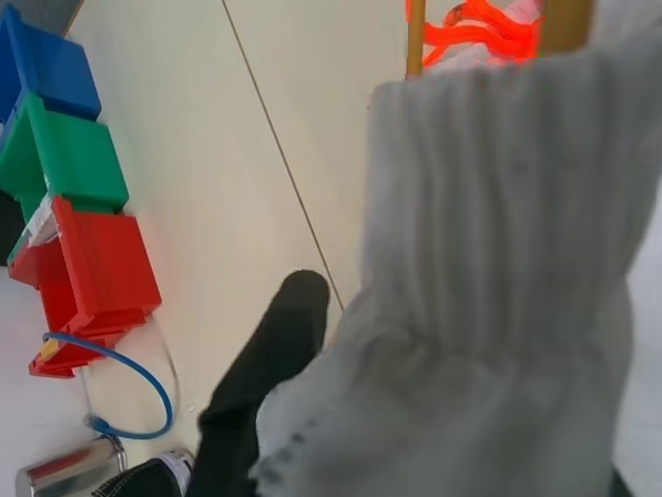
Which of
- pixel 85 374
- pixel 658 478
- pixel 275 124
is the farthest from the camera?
pixel 85 374

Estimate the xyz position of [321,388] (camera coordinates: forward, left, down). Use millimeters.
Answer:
(75, 2, 24)

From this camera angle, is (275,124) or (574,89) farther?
(275,124)

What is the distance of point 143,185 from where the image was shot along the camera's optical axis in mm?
448

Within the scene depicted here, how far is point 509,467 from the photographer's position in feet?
0.21

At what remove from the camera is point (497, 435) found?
2.61 inches

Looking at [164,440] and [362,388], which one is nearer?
[362,388]

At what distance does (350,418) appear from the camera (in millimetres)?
70

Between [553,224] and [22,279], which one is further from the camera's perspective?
[22,279]

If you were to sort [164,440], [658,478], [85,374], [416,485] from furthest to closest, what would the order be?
[85,374], [164,440], [658,478], [416,485]

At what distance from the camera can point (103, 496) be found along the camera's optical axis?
34.2 cm

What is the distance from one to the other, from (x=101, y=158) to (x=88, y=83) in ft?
0.36

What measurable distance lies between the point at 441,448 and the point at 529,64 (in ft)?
0.22

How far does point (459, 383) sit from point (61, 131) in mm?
498

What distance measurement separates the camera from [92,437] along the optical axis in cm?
48.9

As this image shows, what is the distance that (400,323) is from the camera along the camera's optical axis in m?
0.09

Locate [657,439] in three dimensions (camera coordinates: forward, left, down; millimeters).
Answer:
(169, -130, 76)

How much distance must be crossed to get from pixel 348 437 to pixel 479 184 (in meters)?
0.05

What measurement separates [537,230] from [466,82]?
2.9cm

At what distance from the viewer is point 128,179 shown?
468 mm

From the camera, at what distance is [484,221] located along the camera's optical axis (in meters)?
0.08

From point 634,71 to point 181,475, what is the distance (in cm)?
40.1

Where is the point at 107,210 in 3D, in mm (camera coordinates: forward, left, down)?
(457, 233, -40)
